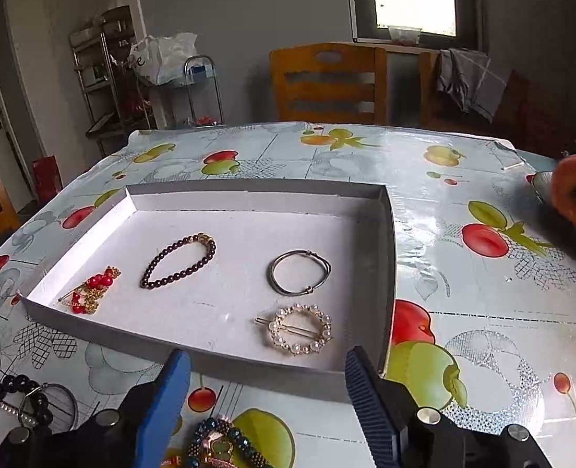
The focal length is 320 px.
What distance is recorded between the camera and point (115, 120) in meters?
2.24

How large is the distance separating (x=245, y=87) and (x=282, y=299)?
1290mm

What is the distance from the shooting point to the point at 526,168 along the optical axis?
41.5 centimetres

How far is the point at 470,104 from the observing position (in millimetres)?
920

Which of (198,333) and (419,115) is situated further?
(419,115)

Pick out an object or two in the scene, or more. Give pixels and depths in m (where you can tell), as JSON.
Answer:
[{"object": "red-and-gold chain", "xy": [92, 289]}, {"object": "dark bead bracelet", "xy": [179, 261]}, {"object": "silver bangle", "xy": [299, 271]}, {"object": "shallow white tray", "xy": [144, 326]}, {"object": "pearl ring clip", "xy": [301, 328]}, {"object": "table", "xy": [504, 300], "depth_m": 0.212}]

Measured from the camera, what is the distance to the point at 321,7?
104.2 centimetres

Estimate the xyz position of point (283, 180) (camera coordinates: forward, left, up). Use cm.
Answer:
(30.9, 0.4, 5.2)

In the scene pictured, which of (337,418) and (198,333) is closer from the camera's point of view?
(337,418)

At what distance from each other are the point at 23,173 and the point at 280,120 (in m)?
2.93

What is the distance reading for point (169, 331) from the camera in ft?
0.69

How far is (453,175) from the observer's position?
0.39 meters

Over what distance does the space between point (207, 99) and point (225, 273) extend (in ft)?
4.03

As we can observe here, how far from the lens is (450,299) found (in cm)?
21.9

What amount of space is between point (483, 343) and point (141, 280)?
10.73 inches

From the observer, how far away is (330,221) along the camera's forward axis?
30.6 centimetres

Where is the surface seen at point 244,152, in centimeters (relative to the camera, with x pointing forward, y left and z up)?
(49.3, 6.6, 13.0)

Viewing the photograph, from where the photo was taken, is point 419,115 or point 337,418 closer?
point 337,418
